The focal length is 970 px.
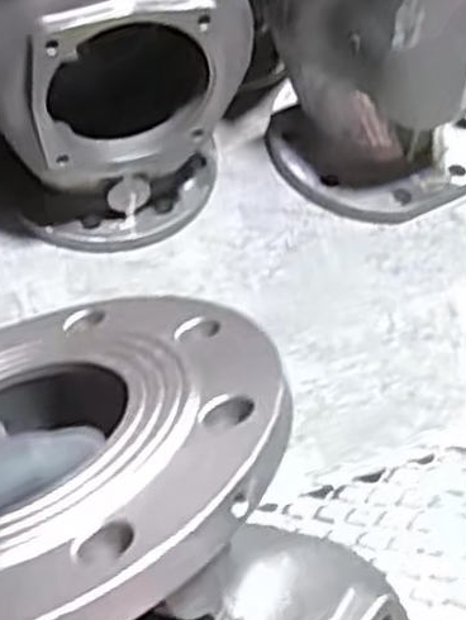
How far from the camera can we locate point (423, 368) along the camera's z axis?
2.752ft

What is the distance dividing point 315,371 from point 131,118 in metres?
0.267

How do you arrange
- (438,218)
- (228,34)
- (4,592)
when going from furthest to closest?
(438,218) → (228,34) → (4,592)

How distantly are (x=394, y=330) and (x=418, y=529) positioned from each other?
0.636 ft

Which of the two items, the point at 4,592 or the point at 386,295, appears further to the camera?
the point at 386,295

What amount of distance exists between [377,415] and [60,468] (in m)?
0.506

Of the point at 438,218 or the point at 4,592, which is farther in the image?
the point at 438,218

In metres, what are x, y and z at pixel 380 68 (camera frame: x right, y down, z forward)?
(0.117, -0.192, 0.783)

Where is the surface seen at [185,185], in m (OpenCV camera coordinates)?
(-0.045, -0.117, 0.911)

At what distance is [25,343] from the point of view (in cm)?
43.9

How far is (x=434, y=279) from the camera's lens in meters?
0.894

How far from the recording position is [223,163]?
941 mm

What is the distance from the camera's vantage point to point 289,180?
3.097 ft

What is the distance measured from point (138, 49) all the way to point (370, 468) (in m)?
0.407

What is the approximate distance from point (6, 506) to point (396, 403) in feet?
1.765

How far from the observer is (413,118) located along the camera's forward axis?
0.840 m

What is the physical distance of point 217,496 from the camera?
30.3cm

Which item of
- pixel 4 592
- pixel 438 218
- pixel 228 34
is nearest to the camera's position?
pixel 4 592

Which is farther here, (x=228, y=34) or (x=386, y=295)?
(x=386, y=295)

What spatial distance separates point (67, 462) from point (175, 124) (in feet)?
1.643

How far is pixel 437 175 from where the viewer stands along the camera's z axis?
3.074ft

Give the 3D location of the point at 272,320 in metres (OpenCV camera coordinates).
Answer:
(0.035, 0.010, 0.862)

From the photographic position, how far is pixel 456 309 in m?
0.871
